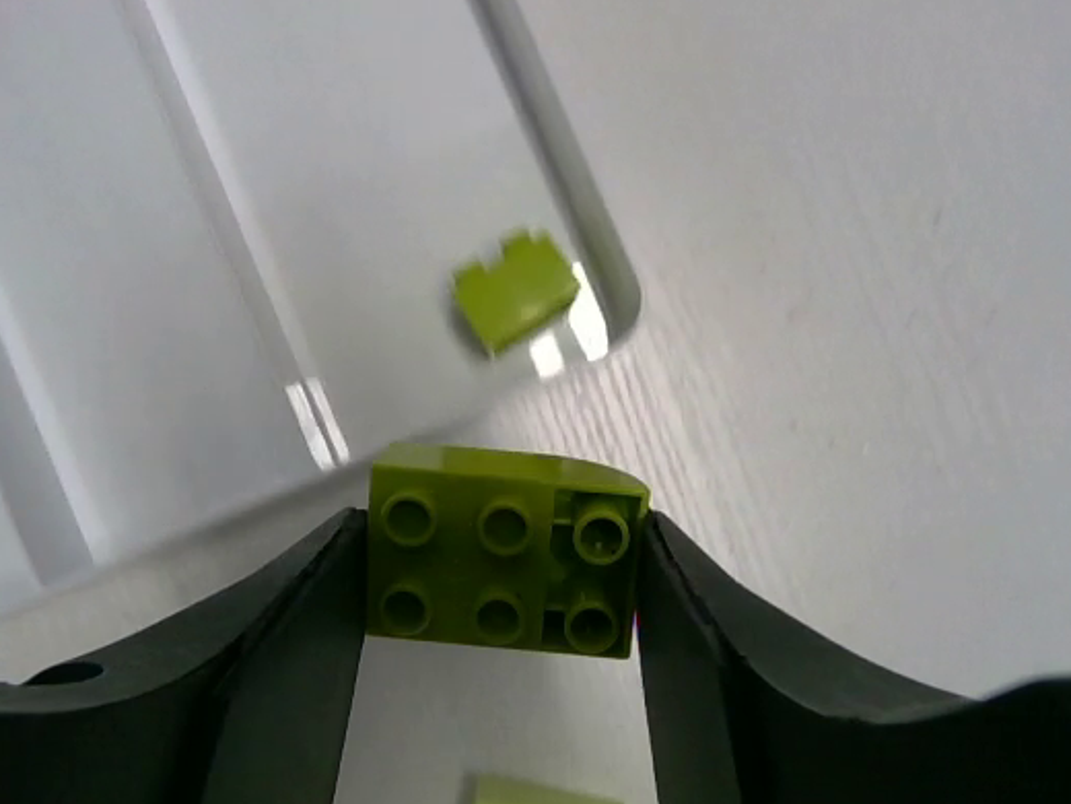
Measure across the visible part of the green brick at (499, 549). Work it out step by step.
Physical size ~ 4.5 cm
Opposite edges: (369, 537), (636, 562)
Size in the image = sqrt((636 - 369)**2 + (562 - 537)**2) = 268 px
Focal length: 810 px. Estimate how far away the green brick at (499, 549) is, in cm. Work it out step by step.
Distance = focal length * physical size / size in the image = 810 * 4.5 / 268 = 13.6 cm
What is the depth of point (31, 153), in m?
0.25
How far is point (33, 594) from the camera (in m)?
0.24
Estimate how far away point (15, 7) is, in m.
0.25
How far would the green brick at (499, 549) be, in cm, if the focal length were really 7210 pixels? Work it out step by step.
Distance = focal length * physical size / size in the image = 7210 * 4.5 / 268 = 121.1 cm
